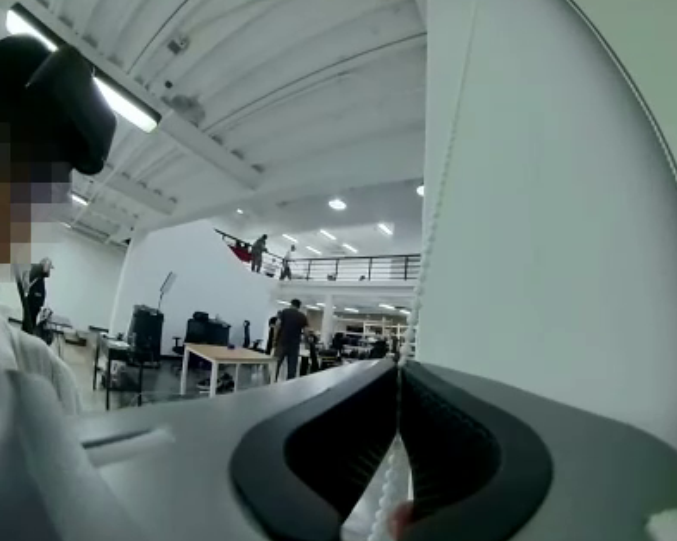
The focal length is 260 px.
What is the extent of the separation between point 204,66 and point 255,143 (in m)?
0.707

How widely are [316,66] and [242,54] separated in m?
0.405

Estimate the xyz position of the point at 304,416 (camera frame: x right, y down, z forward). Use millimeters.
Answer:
(-11, 41, 72)

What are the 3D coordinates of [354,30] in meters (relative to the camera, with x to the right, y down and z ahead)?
(0.006, -1.036, 0.866)

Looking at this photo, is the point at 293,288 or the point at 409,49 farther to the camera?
the point at 293,288

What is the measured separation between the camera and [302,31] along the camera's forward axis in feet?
3.018

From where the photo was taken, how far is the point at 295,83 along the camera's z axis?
122.7 centimetres

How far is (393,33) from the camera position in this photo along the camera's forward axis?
0.839m

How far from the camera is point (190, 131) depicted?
66.47 inches

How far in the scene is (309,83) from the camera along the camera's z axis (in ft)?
3.975

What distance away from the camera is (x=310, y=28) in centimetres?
89.7

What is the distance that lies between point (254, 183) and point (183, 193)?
1.291 m

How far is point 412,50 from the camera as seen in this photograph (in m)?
0.897

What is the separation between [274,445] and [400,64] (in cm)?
140.3

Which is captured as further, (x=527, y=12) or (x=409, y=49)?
(x=409, y=49)

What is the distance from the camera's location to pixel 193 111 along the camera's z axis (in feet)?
3.746

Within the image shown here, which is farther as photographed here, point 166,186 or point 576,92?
point 166,186

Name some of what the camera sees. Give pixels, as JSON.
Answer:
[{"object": "white bead chain", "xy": [431, 233]}, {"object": "white panel", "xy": [562, 186]}]
